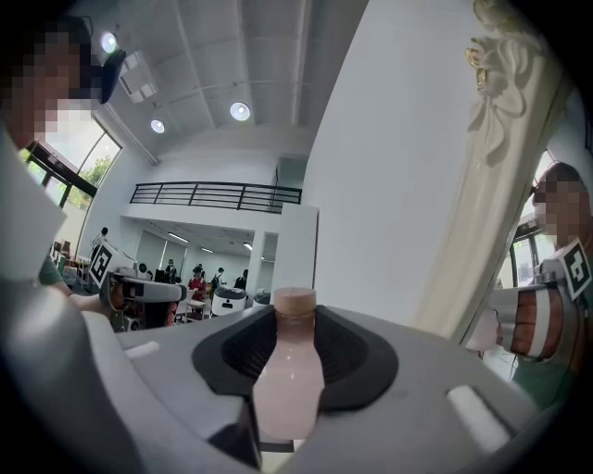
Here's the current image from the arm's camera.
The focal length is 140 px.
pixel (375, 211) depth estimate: 0.276 m
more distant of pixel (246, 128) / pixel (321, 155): pixel (246, 128)
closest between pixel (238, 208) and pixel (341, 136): pixel (341, 136)
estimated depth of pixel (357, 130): 0.384 m
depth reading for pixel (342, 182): 0.520 m
